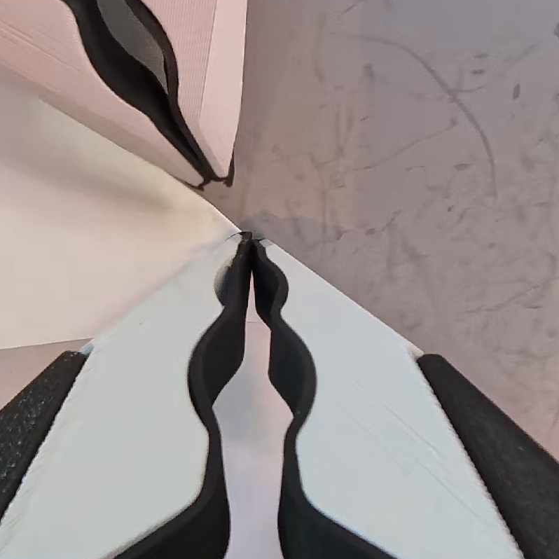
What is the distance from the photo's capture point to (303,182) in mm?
152

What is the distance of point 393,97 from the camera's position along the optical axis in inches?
5.86

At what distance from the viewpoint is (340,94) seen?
0.491 ft

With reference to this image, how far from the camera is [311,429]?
8.1 centimetres

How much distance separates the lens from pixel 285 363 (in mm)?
106

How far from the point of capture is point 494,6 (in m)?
0.145

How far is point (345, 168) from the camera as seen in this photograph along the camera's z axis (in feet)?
0.496

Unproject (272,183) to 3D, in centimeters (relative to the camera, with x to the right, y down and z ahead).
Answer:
(-0.2, -2.5, 15.3)

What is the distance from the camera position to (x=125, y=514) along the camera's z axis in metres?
0.068

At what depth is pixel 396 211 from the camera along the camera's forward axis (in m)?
0.151
